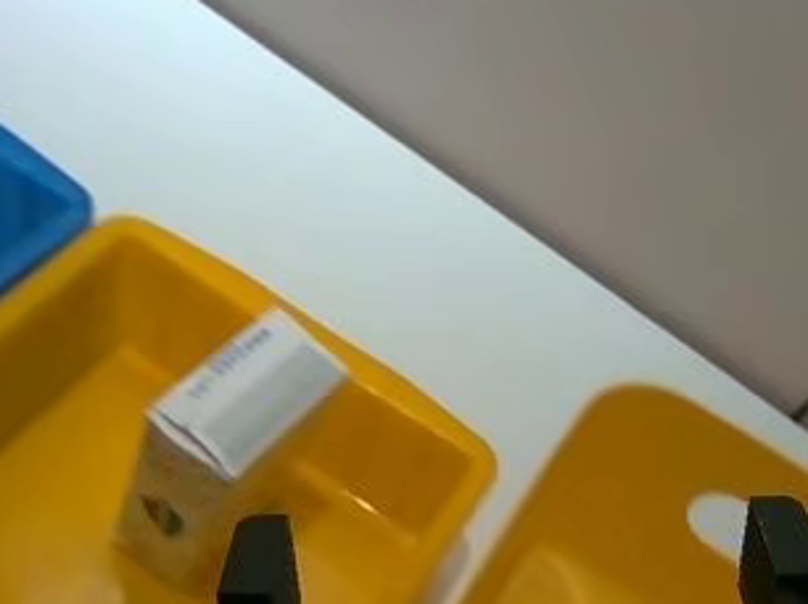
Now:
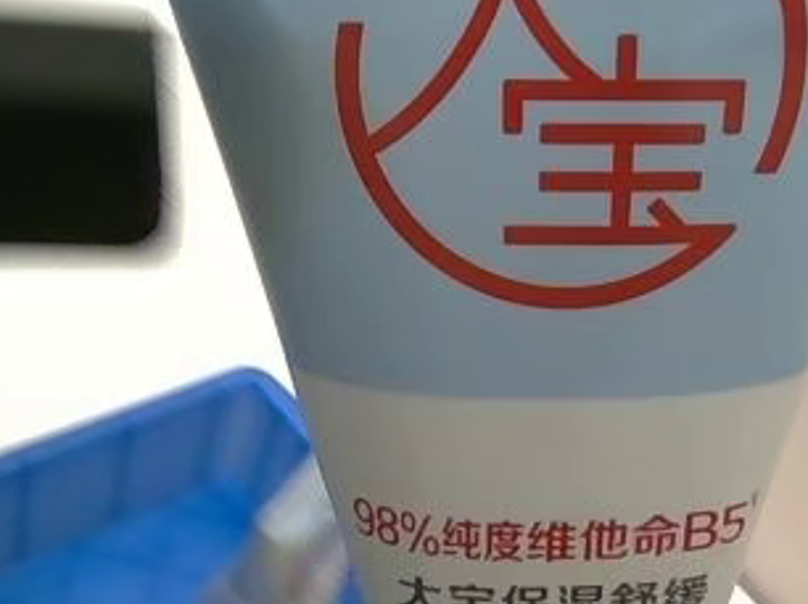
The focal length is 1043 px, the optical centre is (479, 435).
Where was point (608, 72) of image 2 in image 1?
out of view
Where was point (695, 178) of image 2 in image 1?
out of view
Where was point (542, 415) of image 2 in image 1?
out of view
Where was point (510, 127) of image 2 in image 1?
out of view
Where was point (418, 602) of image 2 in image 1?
moved
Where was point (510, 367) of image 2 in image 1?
out of view
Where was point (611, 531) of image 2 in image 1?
out of view
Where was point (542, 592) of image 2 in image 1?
out of view
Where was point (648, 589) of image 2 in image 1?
out of view
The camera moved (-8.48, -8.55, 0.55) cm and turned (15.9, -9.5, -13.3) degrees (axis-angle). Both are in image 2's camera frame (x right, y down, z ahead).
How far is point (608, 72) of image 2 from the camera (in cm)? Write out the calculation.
In image 1: out of view, so can't triangulate
Depth ≈ 7.7 cm
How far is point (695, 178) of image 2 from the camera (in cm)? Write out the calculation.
In image 1: out of view, so can't triangulate
Depth ≈ 8.3 cm
